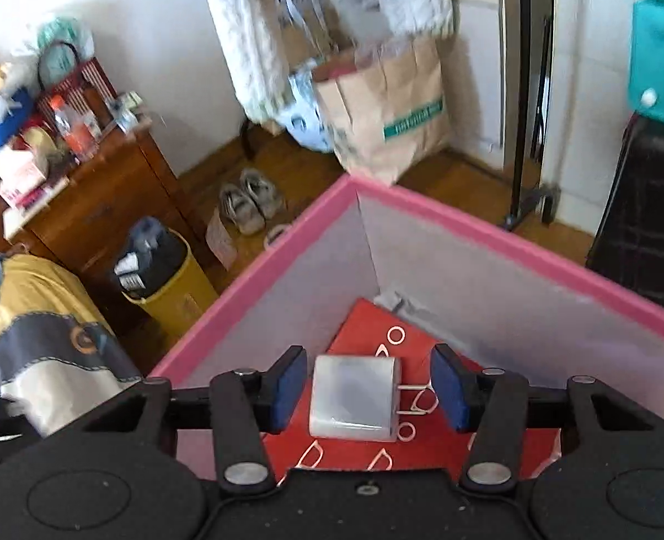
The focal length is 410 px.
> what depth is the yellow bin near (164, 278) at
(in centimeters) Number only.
92.2
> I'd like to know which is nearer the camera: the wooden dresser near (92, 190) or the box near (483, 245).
box
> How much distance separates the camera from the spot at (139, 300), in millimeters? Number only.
928
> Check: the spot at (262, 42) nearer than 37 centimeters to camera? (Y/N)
N
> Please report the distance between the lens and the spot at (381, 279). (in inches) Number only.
9.3
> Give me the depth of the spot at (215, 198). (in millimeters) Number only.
1402
